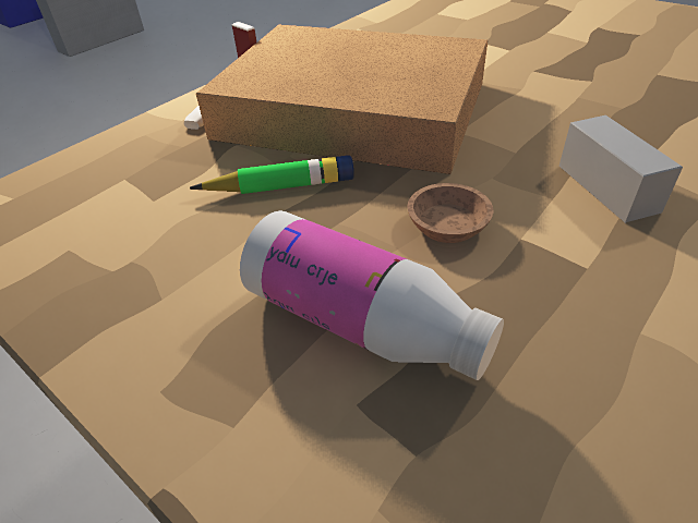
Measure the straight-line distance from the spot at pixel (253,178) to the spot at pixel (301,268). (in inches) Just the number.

5.3

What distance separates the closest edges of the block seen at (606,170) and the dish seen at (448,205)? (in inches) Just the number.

3.1

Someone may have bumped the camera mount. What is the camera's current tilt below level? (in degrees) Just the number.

43

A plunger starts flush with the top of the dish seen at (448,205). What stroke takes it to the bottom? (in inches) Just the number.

0.4

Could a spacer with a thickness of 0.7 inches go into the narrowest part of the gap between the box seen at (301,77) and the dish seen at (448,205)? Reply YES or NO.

YES

